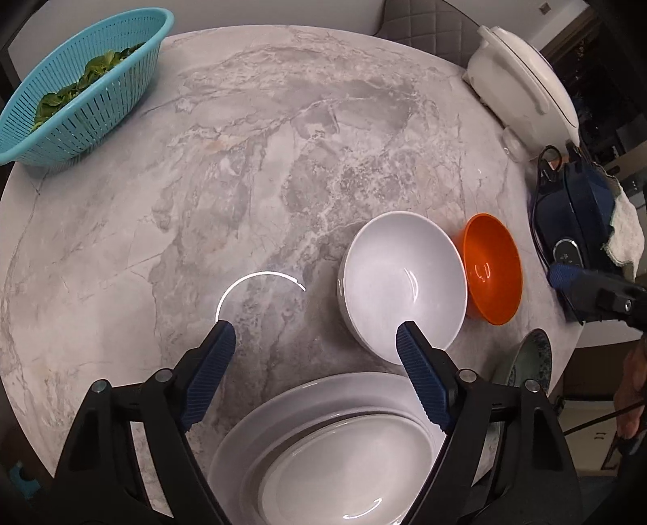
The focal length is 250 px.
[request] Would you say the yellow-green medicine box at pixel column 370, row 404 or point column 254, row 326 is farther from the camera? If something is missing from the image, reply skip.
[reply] skip
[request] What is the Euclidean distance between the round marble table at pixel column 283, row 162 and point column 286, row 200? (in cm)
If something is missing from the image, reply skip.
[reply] 4.0
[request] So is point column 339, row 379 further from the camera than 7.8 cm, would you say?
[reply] Yes.
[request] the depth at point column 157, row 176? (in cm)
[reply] 18.2
